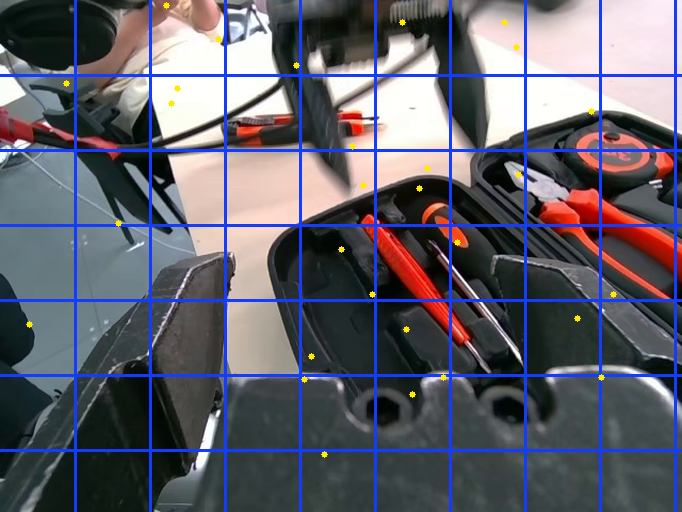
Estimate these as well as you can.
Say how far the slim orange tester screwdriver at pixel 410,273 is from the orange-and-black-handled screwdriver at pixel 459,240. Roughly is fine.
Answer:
38 mm
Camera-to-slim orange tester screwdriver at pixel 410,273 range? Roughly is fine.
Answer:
238 mm
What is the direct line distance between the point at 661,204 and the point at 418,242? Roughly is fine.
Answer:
143 mm
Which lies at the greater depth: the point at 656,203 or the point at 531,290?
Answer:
The point at 656,203
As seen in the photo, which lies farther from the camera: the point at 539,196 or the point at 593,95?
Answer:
The point at 593,95
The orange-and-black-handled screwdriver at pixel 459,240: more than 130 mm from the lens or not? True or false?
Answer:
True
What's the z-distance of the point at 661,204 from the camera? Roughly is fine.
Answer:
247 mm
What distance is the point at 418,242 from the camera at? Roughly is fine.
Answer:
267 mm
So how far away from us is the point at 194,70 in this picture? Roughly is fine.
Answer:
572 mm
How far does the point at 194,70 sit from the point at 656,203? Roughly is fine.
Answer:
548 mm
